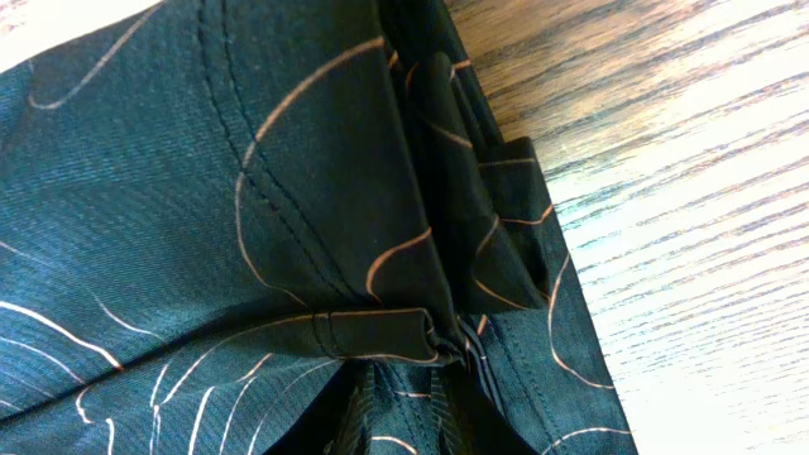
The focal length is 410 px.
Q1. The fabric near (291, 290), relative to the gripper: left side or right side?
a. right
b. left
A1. b.

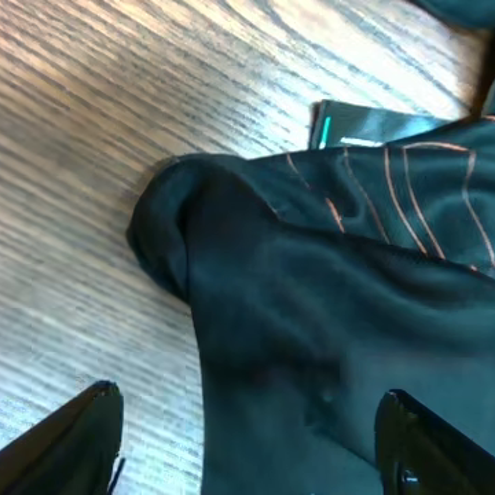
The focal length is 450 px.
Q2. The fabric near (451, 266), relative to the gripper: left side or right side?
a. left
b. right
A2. b.

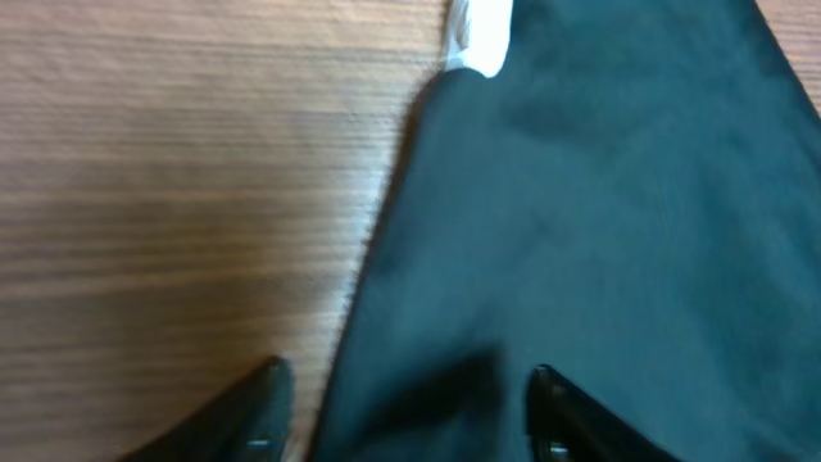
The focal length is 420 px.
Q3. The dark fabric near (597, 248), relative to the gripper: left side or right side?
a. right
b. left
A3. a.

